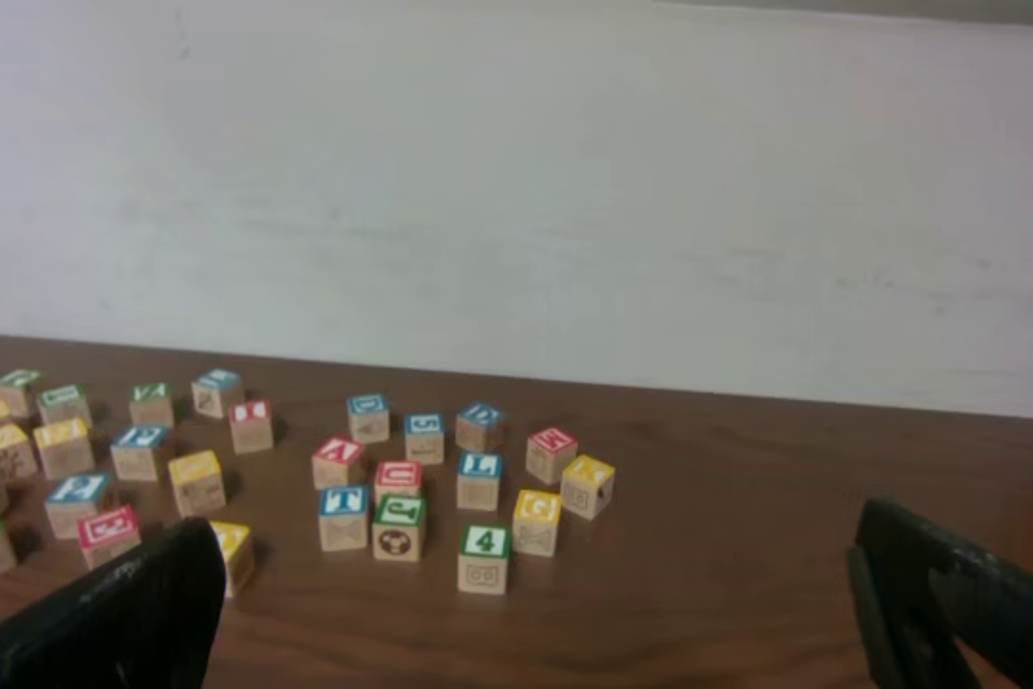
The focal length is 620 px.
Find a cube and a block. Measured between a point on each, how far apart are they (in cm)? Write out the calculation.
Cube: at (400, 533), depth ≈ 40.1 cm
Block: at (484, 538), depth ≈ 39.4 cm
Gap in the image plane ≈ 5.5 cm
Depth gap = 40.1 - 39.4 = 0.7 cm
Total distance = √(gap in the image plane² + depth gap²) = √(5.5² + 0.7²) = 5.5 cm
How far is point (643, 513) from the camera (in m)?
0.472
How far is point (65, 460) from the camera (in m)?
0.456
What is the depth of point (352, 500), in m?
0.417
